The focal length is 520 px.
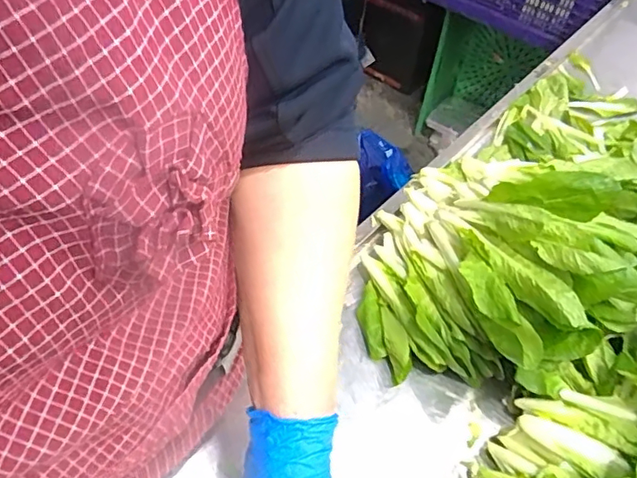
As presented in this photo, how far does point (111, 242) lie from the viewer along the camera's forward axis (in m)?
0.195

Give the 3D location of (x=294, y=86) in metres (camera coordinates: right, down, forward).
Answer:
(-0.014, -0.087, 0.290)

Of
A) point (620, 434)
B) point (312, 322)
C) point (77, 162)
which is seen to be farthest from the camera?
point (620, 434)

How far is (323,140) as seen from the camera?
1.070 feet

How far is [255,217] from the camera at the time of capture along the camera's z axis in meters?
0.335

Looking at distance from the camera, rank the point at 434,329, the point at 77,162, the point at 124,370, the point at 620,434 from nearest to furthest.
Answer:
the point at 77,162
the point at 124,370
the point at 620,434
the point at 434,329

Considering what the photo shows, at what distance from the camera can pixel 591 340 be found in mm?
505

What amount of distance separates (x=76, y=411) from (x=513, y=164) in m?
0.525

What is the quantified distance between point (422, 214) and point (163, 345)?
0.430 meters

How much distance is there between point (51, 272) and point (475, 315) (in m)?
0.435

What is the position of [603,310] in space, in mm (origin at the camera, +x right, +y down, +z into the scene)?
(274, 67, 533)

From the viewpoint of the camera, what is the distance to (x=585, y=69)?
93.7 centimetres

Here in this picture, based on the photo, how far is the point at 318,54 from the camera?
0.947 ft

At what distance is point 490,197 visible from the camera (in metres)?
0.571

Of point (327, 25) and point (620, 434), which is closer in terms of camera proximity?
point (327, 25)

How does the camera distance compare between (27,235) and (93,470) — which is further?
(93,470)

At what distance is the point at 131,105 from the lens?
175mm

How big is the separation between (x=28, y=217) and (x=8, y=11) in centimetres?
6.7

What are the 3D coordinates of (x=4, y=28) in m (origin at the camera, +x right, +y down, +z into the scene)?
(-0.090, -0.060, 0.139)

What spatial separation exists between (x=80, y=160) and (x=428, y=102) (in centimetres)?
191.6

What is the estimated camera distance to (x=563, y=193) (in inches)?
20.99

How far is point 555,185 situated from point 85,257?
1.570 ft
